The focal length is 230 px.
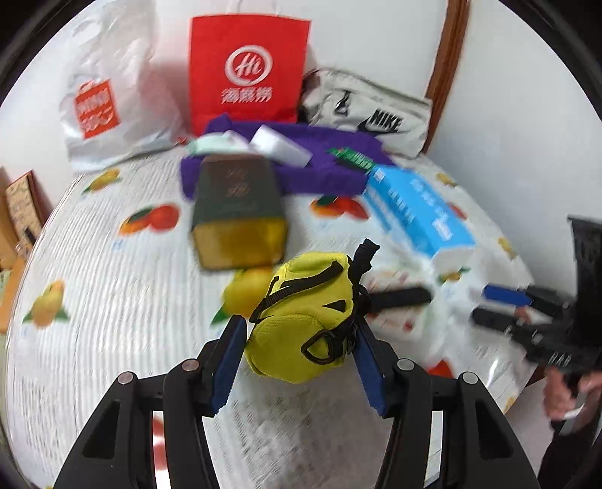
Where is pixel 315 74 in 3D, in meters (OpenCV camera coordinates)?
(0.041, -0.415, 0.389)

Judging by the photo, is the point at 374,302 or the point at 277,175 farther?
the point at 277,175

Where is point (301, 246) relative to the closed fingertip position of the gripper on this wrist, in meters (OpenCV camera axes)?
(0.005, -0.051, 0.116)

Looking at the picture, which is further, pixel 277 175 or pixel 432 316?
pixel 277 175

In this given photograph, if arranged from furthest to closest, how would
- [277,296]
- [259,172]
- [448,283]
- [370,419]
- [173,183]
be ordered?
[173,183] > [448,283] > [259,172] > [370,419] > [277,296]

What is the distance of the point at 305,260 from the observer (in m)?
0.128

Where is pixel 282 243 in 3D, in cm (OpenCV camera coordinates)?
(-1.3, -1.5, 20.0)

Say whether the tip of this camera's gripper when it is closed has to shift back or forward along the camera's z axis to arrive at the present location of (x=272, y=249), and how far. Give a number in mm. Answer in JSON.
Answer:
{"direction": "forward", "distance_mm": 72}

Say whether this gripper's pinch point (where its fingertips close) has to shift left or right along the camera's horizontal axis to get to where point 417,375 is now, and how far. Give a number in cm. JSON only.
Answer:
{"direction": "right", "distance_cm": 4.2}

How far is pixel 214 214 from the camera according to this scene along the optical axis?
16.8 centimetres

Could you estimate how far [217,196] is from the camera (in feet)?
0.596

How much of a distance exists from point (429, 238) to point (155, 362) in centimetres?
27.4

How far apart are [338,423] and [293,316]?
105 millimetres

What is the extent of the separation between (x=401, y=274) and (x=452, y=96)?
2.478 ft

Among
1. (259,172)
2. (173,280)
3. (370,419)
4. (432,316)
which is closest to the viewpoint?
(370,419)

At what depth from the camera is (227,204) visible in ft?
0.581

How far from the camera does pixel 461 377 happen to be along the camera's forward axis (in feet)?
0.197

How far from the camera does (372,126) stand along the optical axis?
0.432 m

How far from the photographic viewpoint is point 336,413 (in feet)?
0.467

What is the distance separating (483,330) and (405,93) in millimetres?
541

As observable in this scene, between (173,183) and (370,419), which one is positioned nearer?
(370,419)

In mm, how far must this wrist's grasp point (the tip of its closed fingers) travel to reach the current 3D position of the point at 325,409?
78

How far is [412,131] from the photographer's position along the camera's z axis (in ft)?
1.496

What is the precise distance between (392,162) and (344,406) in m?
0.397

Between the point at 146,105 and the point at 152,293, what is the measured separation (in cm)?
31.6

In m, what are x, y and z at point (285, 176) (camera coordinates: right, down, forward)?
(-0.015, -0.108, 0.279)

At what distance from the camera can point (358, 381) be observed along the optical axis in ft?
0.528
